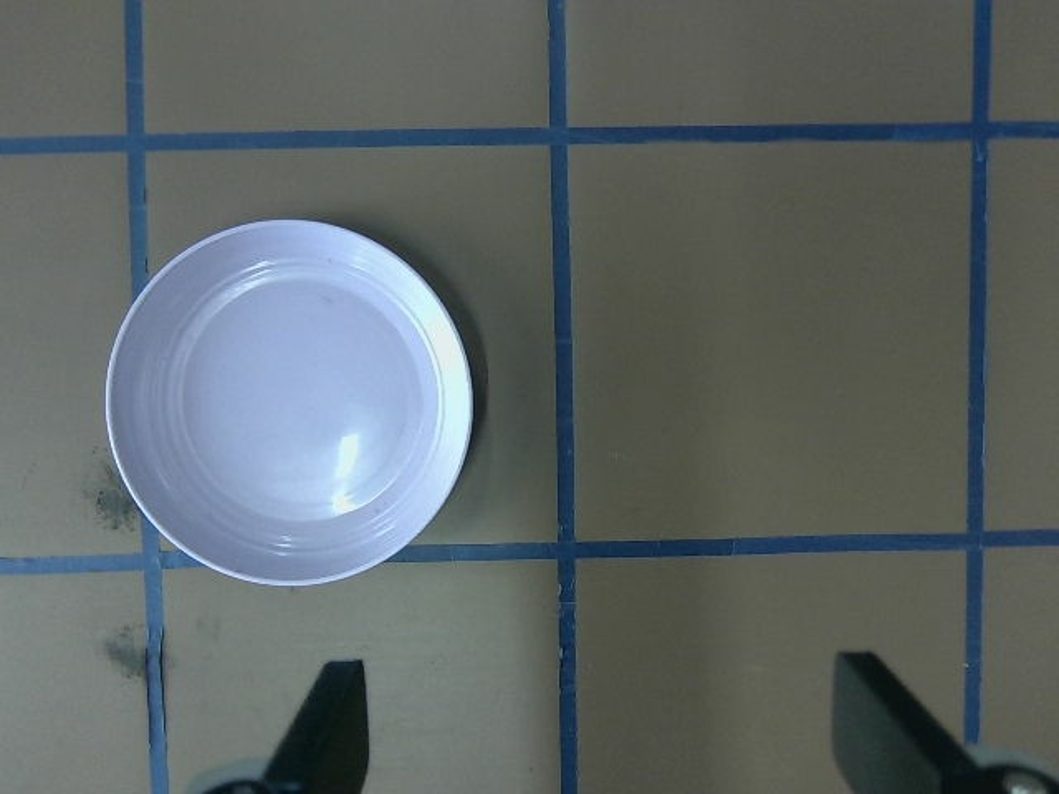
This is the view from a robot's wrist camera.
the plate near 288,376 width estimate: 0.20 m.
